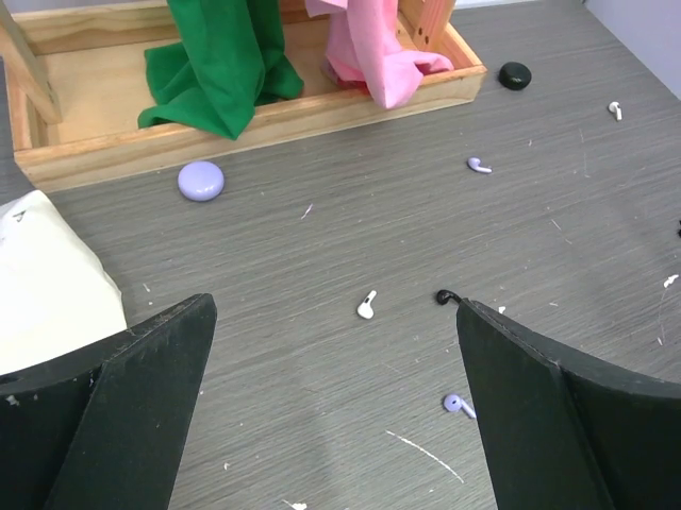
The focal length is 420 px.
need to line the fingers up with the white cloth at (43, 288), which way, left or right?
left
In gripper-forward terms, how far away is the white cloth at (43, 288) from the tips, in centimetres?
Close to 11.2cm.
